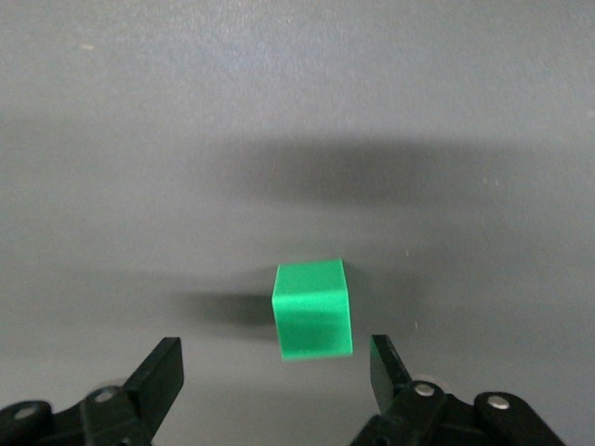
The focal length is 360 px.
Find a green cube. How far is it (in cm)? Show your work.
Pixel: (314, 308)
Edges: (307, 262), (315, 358)
Apparent span = sqrt((315 - 307)^2 + (358 - 262)^2) = 96 px
Actual span ≈ 4.8 cm
Depth = focal length * actual span / apparent span = 360 * 4.8 / 96 = 18.0 cm
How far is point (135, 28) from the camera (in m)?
0.158
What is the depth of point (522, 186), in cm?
17.7
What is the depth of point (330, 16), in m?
0.155
